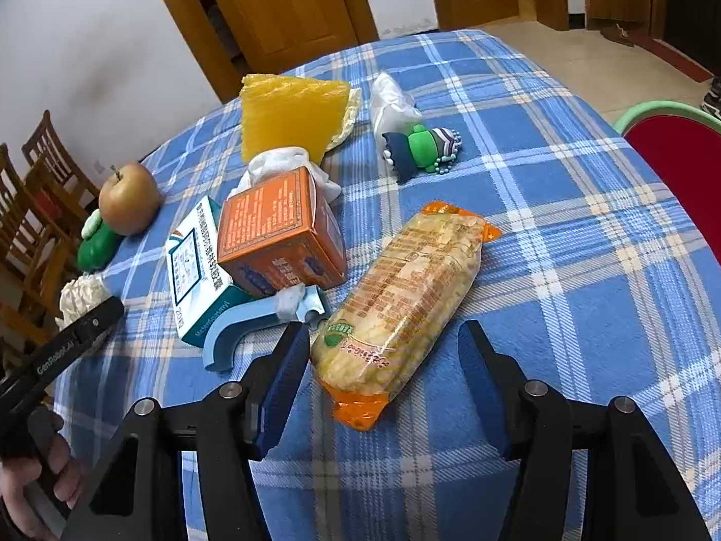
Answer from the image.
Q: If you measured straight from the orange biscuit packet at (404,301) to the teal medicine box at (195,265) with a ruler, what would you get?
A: 5 inches
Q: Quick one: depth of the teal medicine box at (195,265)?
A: 6 inches
